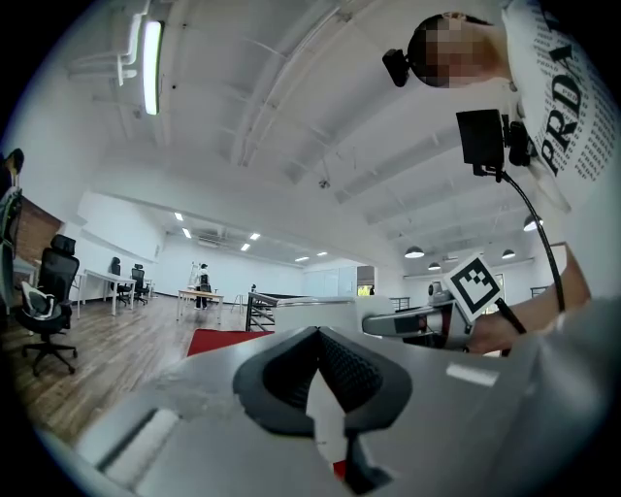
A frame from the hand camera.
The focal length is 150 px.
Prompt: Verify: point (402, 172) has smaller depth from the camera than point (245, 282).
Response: yep

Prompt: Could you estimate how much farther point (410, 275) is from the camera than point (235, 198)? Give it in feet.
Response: roughly 9.9 ft

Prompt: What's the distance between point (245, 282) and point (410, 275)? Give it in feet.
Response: roughly 22.5 ft

